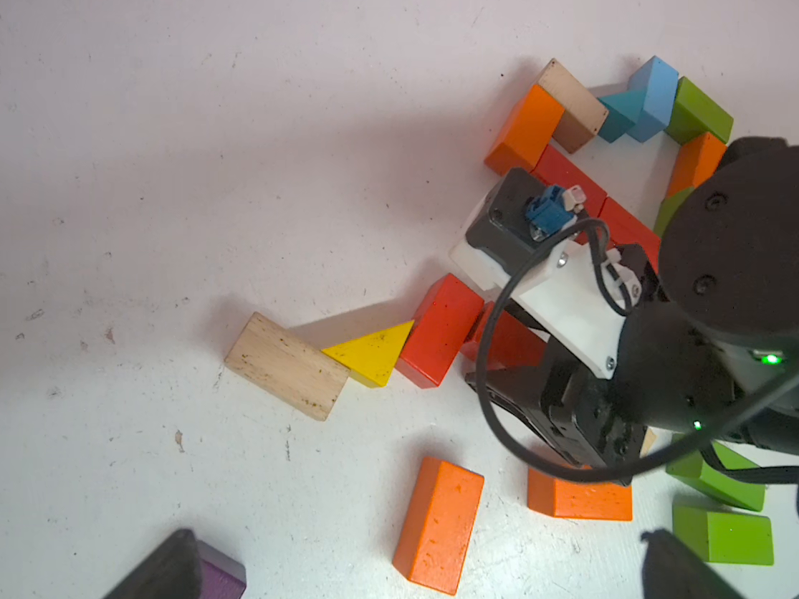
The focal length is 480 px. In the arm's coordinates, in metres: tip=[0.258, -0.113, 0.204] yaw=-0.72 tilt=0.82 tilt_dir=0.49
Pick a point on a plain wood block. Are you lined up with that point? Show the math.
Plain wood block: at (271, 358)
Going straight down, the gripper lands at: (293, 478)
Offset right in the image ≈ -0.018 m
Offset up in the image ≈ 0.057 m
Image right, in the arm's axes = (cos(yaw), sin(yaw)) = (cos(-0.72), sin(-0.72)) = (0.752, -0.659)
Image up, in the arm's axes = (-sin(yaw), cos(yaw)) = (0.659, 0.752)
Move = offset right * image right + offset up * image up = -0.018 * (0.752, -0.659) + 0.057 * (0.659, 0.752) = (0.024, 0.055) m
New position = tip + move = (0.258, -0.113) + (0.024, 0.055) = (0.282, -0.058) m
Distance to move = sqrt(0.024^2 + 0.055^2) = 0.060 m
Lined up (within 0.02 m)? 0.060 >= 0.02, so no
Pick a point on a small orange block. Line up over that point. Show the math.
Small orange block: at (434, 540)
Going straight down, the gripper lands at: (293, 478)
Offset right in the image ≈ 0.073 m
Offset up in the image ≈ -0.030 m
Image right, in the arm's axes = (cos(yaw), sin(yaw)) = (cos(-0.72), sin(-0.72)) = (0.752, -0.659)
Image up, in the arm's axes = (-sin(yaw), cos(yaw)) = (0.659, 0.752)
Move = offset right * image right + offset up * image up = 0.073 * (0.752, -0.659) + (-0.030) * (0.659, 0.752) = (0.035, -0.071) m
New position = tip + move = (0.258, -0.113) + (0.035, -0.071) = (0.293, -0.184) m
Distance to move = sqrt(0.035^2 + (-0.071)^2) = 0.079 m
Lined up to begin with (within 0.02 m)? 0.079 >= 0.02, so no
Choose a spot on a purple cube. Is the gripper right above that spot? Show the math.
Purple cube: at (223, 573)
Going straight down, the gripper lands at: (293, 478)
Offset right in the image ≈ -0.032 m
Offset up in the image ≈ -0.036 m
Image right, in the arm's axes = (cos(yaw), sin(yaw)) = (cos(-0.72), sin(-0.72)) = (0.752, -0.659)
Image up, in the arm's axes = (-sin(yaw), cos(yaw)) = (0.659, 0.752)
Move = offset right * image right + offset up * image up = -0.032 * (0.752, -0.659) + (-0.036) * (0.659, 0.752) = (-0.048, -0.006) m
New position = tip + move = (0.258, -0.113) + (-0.048, -0.006) = (0.210, -0.119) m
Distance to move = sqrt((-0.048)^2 + (-0.006)^2) = 0.048 m
Lined up (within 0.02 m)? 0.048 >= 0.02, so no
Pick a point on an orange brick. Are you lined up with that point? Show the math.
Orange brick: at (696, 161)
Going straight down, the gripper lands at: (293, 478)
Offset right in the image ≈ 0.310 m
Offset up in the image ≈ 0.223 m
Image right, in the arm's axes = (cos(yaw), sin(yaw)) = (cos(-0.72), sin(-0.72)) = (0.752, -0.659)
Image up, in the arm's axes = (-sin(yaw), cos(yaw)) = (0.659, 0.752)
Move = offset right * image right + offset up * image up = 0.310 * (0.752, -0.659) + 0.223 * (0.659, 0.752) = (0.380, -0.037) m
New position = tip + move = (0.258, -0.113) + (0.380, -0.037) = (0.638, -0.150) m
Distance to move = sqrt(0.380^2 + (-0.037)^2) = 0.382 m
Lined up (within 0.02 m)? 0.382 >= 0.02, so no
